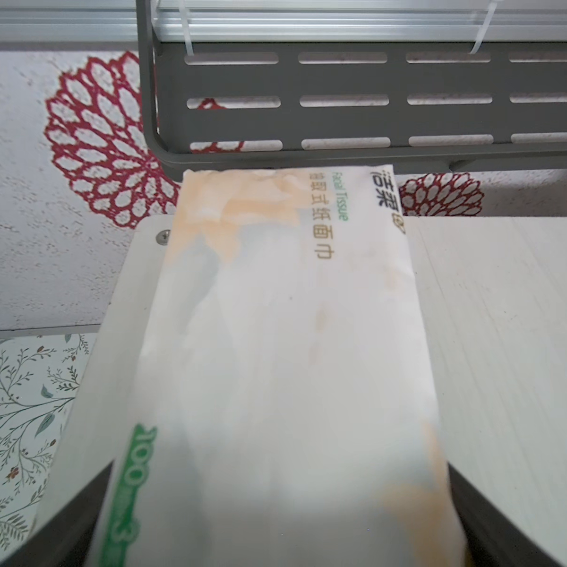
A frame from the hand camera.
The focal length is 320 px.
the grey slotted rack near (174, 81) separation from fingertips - 0.257 metres
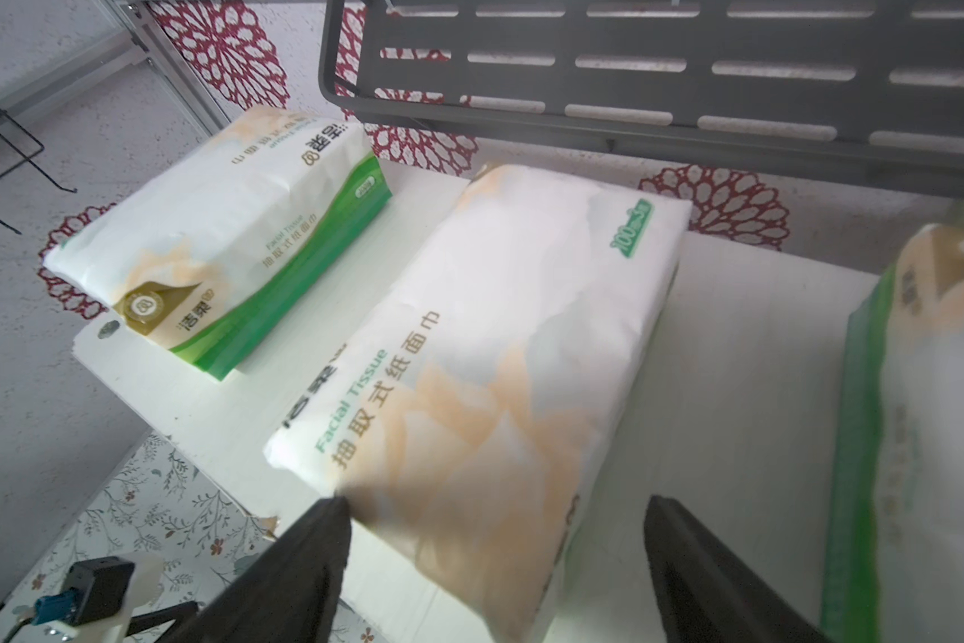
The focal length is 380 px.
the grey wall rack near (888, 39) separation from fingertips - 0.312 metres
